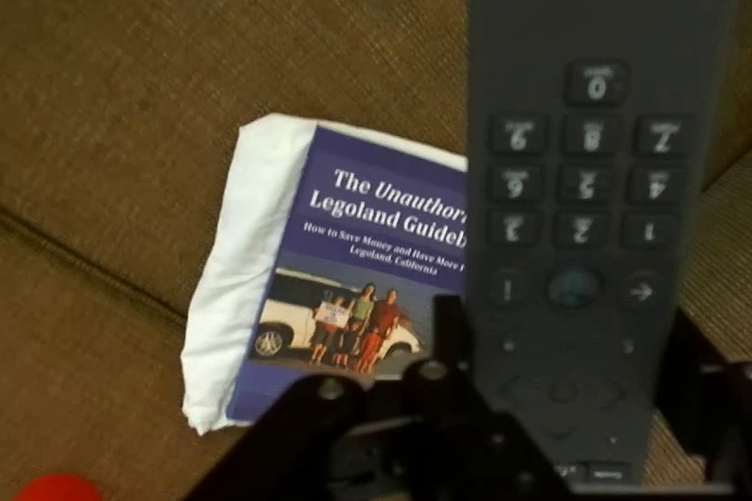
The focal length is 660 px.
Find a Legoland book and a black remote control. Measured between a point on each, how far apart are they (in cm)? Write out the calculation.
Legoland book: at (370, 258), depth ≈ 45.9 cm
Black remote control: at (599, 14), depth ≈ 11.8 cm
Offset in the image plane ≈ 8.0 cm
Depth offset = 45.9 - 11.8 = 34.1 cm
Distance = √(offset in the image plane² + depth offset²) = √(8.0² + 34.1²) = 35.0 cm
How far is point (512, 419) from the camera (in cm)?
10.2
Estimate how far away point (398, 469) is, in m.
0.120
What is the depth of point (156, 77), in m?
0.403
